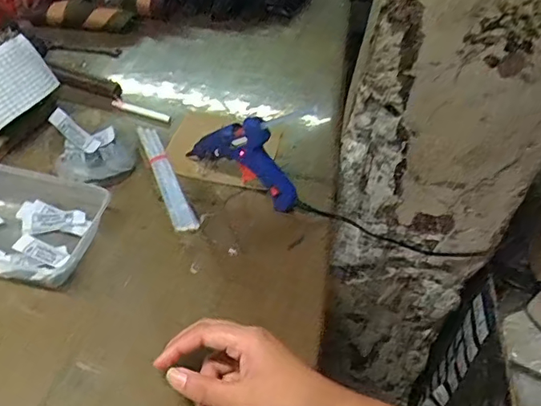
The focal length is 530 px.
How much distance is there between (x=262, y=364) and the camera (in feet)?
1.210

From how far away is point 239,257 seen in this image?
1.754 ft

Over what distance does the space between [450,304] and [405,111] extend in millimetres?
309

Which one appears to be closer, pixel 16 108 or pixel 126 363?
pixel 126 363

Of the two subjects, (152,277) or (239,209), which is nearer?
(152,277)

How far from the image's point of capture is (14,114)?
0.575m

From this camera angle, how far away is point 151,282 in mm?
497

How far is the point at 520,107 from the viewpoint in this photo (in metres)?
0.534

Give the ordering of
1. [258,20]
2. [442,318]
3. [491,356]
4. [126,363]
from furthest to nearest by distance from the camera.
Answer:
[258,20] → [442,318] → [491,356] → [126,363]

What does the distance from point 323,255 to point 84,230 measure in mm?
247

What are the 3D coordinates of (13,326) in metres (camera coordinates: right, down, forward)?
(-0.217, 0.105, 0.432)

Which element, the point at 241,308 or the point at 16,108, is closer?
the point at 241,308

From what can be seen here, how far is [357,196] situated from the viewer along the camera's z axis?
0.696 meters

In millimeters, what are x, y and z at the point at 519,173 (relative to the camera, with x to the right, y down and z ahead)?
(267, -31, 580)

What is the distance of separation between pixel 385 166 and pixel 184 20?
0.539 metres

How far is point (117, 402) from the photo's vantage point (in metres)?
0.399

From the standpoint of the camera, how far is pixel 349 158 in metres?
0.687

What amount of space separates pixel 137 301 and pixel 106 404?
102 millimetres

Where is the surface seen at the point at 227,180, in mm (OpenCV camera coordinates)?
(-51, -27, 614)

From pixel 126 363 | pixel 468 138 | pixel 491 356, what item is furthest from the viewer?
pixel 491 356

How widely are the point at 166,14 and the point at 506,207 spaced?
2.190 feet

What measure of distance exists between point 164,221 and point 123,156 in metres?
0.109

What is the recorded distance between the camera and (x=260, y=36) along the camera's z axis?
40.37 inches
